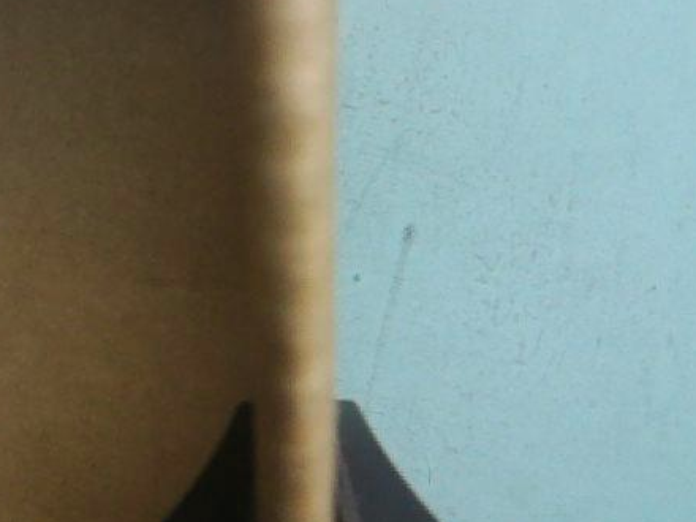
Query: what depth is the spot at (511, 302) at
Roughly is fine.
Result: 418 millimeters
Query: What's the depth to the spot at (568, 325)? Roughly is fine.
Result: 419 millimeters
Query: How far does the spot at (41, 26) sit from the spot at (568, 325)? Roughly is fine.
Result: 336 millimeters
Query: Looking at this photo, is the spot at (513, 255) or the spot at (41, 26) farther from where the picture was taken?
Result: The spot at (513, 255)
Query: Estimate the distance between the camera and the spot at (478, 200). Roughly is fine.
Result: 430 millimeters
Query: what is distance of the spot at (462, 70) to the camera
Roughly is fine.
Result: 449 millimeters
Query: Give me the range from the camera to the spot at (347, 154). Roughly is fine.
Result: 427 millimeters
